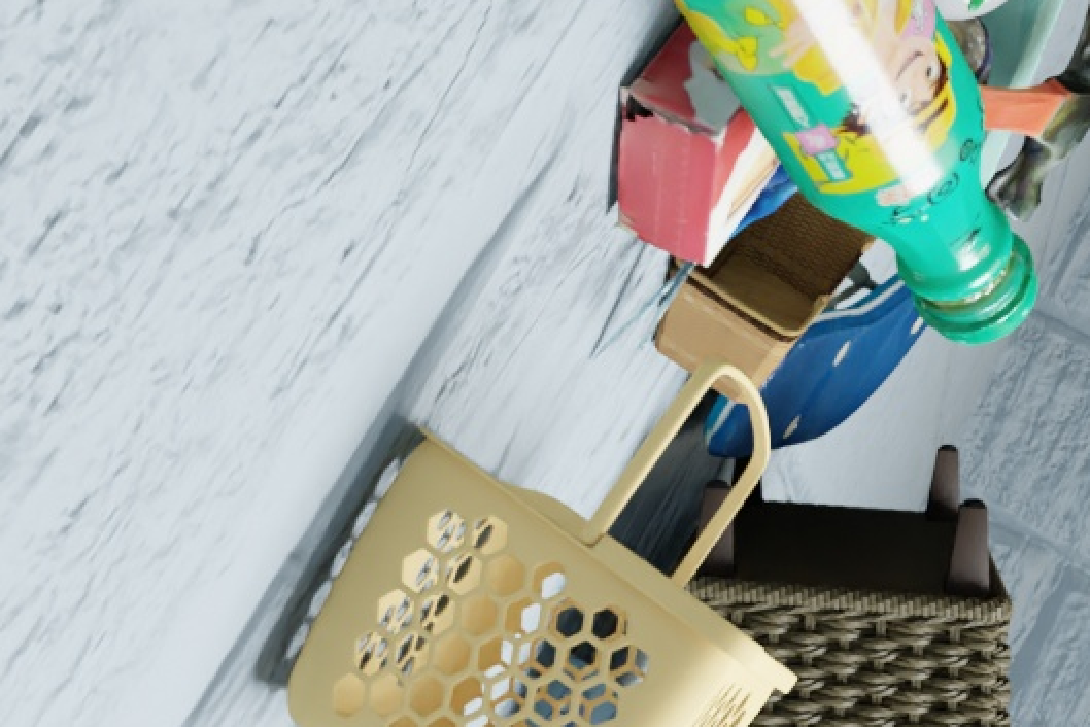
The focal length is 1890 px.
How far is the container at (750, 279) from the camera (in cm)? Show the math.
Opposite edges: (815, 208), (685, 372)
True size parallel to the image plane ≈ 9.2 cm
Size in the image = sqrt((815 - 685)^2 + (372 - 208)^2) = 209 px
Depth = focal length * true size / size in the image = 1890 * 9.2 / 209 = 83.2 cm
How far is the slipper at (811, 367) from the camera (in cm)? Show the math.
Opposite edges: (707, 452), (911, 292)
True size parallel to the image plane ≈ 14.2 cm
Size in the image = sqrt((911 - 707)^2 + (452 - 292)^2) = 259 px
Depth = focal length * true size / size in the image = 1890 * 14.2 / 259 = 103.6 cm
